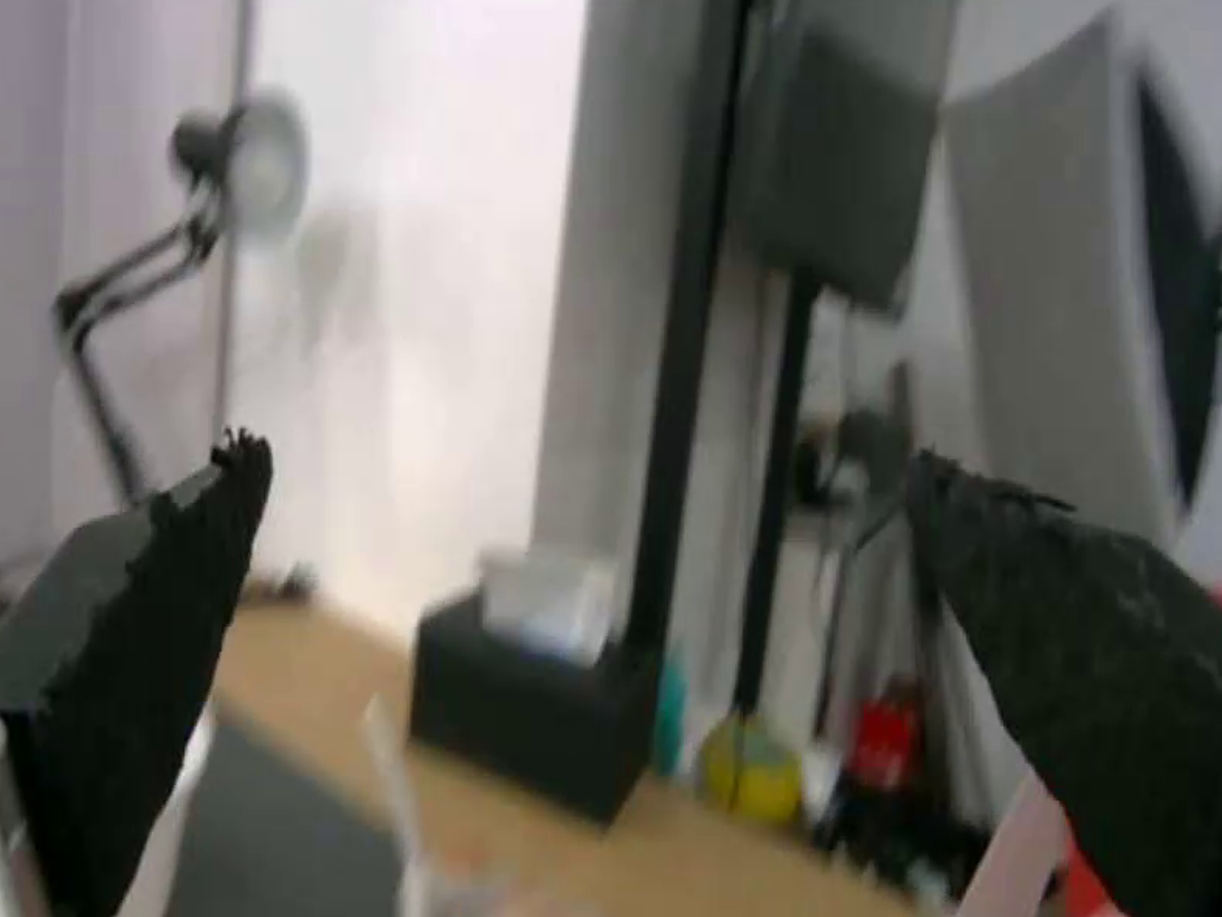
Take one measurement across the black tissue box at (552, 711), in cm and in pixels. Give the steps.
Actual size ≈ 22.6 cm
Edges: (415, 666), (651, 745)
Size in pixels = √((651 − 415)² + (745 − 666)²) = 249 px
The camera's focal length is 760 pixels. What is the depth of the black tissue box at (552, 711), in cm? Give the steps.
Distance = focal length × actual size ÷ size in pixels = 760 × 22.6 ÷ 249 = 69.0 cm
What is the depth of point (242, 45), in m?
1.05
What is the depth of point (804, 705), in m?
1.77
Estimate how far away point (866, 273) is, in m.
1.06
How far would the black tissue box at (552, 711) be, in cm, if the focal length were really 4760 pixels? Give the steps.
Distance = focal length × actual size ÷ size in pixels = 4760 × 22.6 ÷ 249 = 432.0 cm
